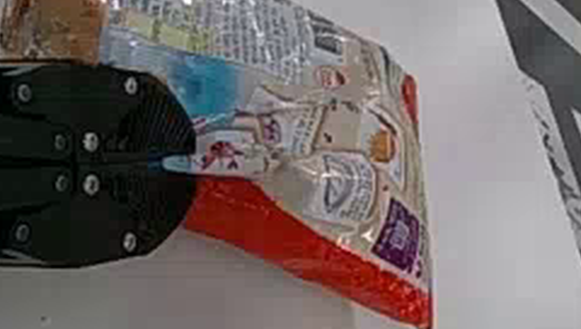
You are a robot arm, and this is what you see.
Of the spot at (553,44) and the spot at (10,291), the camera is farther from the spot at (553,44).
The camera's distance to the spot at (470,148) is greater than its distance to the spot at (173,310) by 222 millimetres.
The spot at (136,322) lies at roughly 210 millimetres from the camera.
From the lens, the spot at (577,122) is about 3098 millimetres away.
